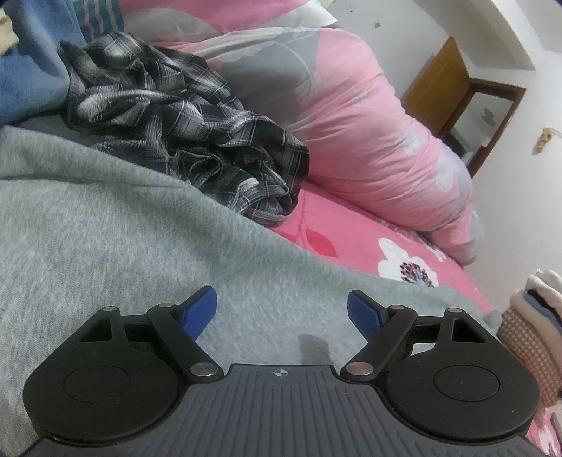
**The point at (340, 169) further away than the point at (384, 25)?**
no

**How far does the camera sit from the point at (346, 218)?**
Maybe 43.6cm.

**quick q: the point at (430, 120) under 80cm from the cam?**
no

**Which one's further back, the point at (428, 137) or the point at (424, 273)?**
The point at (428, 137).

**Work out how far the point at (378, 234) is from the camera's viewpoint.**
Close to 46.8cm.

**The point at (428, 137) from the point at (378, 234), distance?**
Straight line: 30.9cm.

